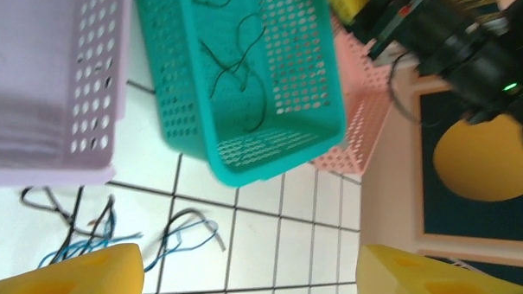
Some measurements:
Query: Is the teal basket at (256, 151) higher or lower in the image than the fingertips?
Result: In the image, the teal basket at (256, 151) appears higher than the fingertips.
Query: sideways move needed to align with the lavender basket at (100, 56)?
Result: That's 11.3 cm left.
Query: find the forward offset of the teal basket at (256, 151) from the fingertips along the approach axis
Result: Around 25.2 cm to go.
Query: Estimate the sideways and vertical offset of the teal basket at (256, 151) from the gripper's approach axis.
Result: You'd move 0.9 cm right and 10.7 cm down.
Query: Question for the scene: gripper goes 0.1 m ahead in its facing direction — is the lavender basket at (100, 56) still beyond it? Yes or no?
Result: yes
